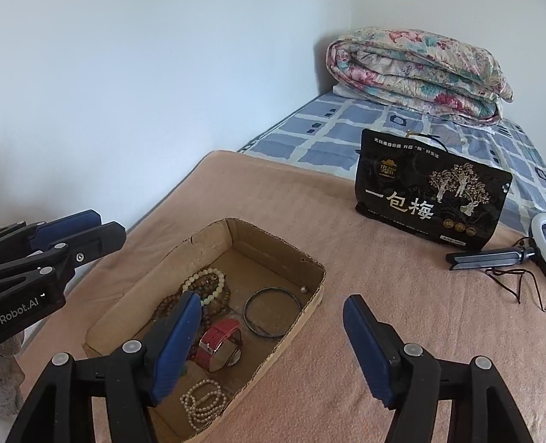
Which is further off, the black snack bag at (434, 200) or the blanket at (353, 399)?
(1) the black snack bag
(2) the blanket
1
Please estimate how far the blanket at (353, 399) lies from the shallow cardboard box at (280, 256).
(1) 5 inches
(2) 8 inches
2
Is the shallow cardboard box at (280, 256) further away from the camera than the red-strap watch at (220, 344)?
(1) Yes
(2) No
1
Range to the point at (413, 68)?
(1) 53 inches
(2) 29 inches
2
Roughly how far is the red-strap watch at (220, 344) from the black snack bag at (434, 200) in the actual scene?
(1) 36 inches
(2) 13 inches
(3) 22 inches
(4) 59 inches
2
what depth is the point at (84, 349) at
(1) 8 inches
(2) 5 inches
1
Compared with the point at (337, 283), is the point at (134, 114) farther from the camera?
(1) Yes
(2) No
1
